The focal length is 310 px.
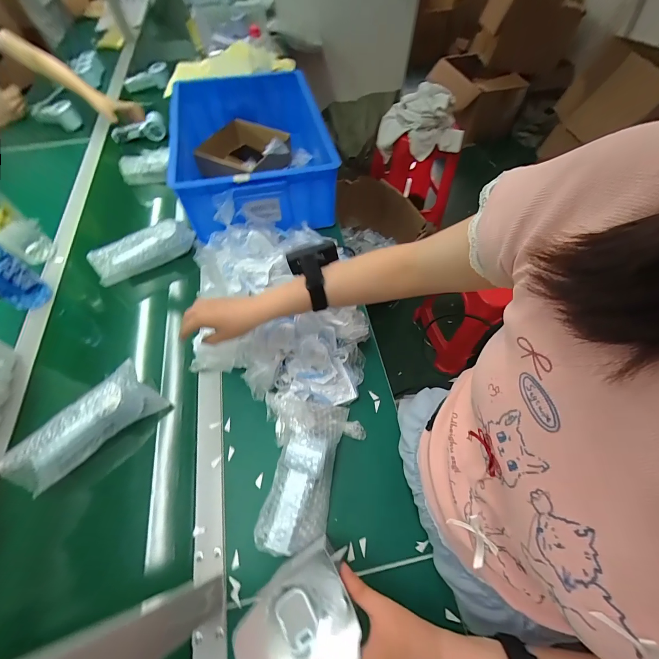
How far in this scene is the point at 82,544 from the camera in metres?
0.660

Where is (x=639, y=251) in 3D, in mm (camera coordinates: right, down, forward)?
(144, -36, 145)

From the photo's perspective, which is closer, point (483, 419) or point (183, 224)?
point (483, 419)

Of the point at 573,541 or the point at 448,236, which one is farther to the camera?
the point at 448,236

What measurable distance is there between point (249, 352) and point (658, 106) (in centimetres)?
215.6

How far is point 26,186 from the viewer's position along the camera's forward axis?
97.1cm

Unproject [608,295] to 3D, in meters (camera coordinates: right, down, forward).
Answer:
(0.136, -0.016, 0.152)

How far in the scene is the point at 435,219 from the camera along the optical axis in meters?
1.703

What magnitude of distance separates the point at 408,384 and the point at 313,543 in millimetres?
1004

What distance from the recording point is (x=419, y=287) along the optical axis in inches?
14.78

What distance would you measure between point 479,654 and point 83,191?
1116 millimetres

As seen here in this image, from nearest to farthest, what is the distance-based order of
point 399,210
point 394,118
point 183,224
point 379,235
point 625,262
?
1. point 625,262
2. point 183,224
3. point 394,118
4. point 399,210
5. point 379,235

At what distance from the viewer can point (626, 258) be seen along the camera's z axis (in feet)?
0.486

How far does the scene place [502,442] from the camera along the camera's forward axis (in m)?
0.223

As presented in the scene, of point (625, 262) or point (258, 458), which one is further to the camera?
point (258, 458)

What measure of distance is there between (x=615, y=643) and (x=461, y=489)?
0.141m

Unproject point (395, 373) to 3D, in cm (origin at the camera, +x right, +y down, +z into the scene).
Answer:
(29.2, 19.5, 137.1)

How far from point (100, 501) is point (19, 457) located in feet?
1.191

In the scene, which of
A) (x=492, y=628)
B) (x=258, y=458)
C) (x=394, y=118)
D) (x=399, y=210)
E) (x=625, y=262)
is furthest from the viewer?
(x=399, y=210)

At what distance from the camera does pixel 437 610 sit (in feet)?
1.334

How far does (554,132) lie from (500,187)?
1886mm

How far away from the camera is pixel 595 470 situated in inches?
6.76

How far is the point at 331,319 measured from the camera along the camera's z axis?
56.3 cm
